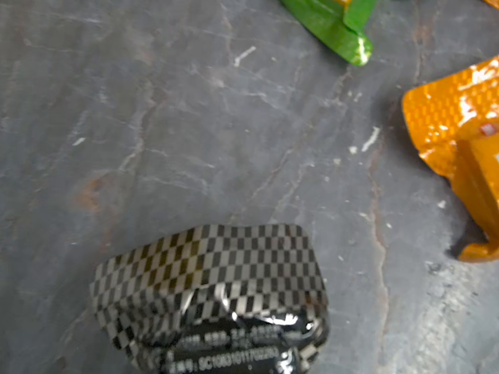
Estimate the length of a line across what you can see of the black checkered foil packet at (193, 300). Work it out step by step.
True size ≈ 6.6 cm
Edges: (92, 305), (326, 294)
Size in pixels = √((326 − 92)² + (305 − 294)²) = 234 px
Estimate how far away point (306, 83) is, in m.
0.177
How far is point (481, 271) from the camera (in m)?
0.153
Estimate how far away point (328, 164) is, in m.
0.167
